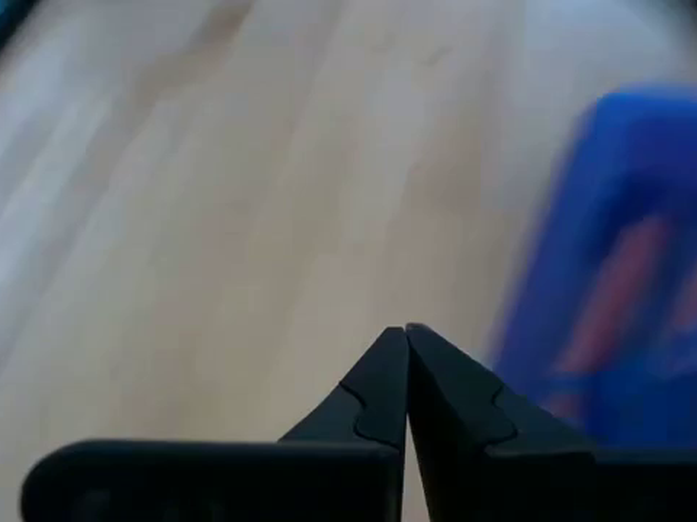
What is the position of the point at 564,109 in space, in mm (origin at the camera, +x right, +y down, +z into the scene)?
(133, -94, 291)

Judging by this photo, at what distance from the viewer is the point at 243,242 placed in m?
0.313

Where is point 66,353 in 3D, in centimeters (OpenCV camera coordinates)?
(-19.2, 6.3, 31.4)

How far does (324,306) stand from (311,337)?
0.020 metres

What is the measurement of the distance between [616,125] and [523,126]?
5.2 cm

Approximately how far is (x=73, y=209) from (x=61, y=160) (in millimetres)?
63

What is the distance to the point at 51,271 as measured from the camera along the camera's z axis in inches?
13.81

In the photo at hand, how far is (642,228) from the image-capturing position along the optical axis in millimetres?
242

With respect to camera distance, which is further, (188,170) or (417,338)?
(188,170)

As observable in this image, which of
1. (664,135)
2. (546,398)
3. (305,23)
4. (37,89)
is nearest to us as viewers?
(546,398)

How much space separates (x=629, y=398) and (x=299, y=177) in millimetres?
230

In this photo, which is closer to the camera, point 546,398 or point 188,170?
point 546,398

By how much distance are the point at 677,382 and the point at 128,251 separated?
1.114ft

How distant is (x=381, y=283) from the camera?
274 millimetres

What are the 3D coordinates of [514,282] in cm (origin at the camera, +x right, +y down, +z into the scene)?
(8.9, 1.1, 25.3)

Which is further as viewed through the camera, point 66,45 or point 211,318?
point 66,45

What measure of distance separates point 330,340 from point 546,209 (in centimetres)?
14.3

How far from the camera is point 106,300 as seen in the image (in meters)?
0.324

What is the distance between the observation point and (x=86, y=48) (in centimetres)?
47.3

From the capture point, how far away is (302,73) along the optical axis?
0.369 m

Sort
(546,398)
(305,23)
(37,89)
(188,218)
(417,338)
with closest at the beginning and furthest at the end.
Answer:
(417,338)
(546,398)
(188,218)
(305,23)
(37,89)

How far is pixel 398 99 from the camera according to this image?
0.331m

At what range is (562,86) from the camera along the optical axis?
11.78 inches
